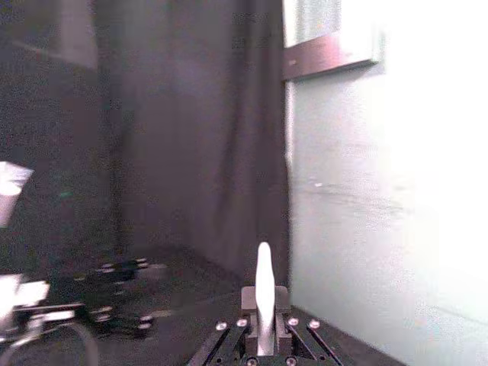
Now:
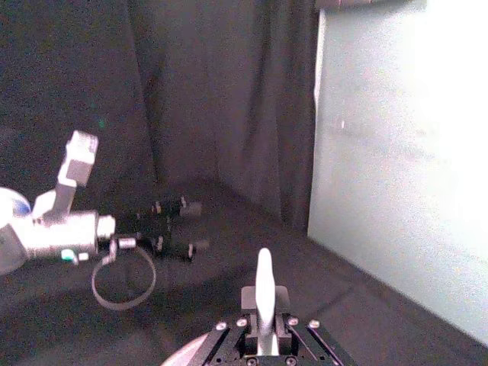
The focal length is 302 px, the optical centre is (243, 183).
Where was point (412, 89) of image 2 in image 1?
[383, 146]
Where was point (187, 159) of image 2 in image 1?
[154, 224]
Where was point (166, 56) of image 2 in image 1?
[135, 117]
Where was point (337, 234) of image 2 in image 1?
[321, 305]
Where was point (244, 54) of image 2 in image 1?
[215, 117]
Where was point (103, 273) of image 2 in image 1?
[23, 363]
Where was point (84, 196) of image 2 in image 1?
[27, 268]
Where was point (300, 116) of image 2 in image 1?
[273, 177]
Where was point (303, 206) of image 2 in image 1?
[283, 274]
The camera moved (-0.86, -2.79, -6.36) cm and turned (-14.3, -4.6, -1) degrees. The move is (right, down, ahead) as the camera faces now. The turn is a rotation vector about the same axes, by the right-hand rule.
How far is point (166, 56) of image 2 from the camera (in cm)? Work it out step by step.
In image 1: (135, 117)
Lens distortion: small
Corrected for the turn = (135, 117) rotated by (14.3, 4.6, 1) degrees = (155, 33)
Disparity in y = 33 - 56 = -23 px
Pixels from centre = 33 - 183 = -150 px
Depth = (focal length · move down - pixels from centre · move ahead) / disparity = (302 · (-2.79) - (-150) · (-6.36)) / (-23) = (-842.58 - 954) / (-23) = -1796.58 / (-23) = 78.1 cm
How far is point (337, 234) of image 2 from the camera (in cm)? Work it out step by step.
In image 1: (321, 305)
Lens distortion: small
Corrected for the turn = (321, 305) rotated by (14.3, 4.6, 1) degrees = (340, 227)
Disparity in y = 227 - 234 = -7 px, too small to triangulate
Depth ≈ 96.8 cm
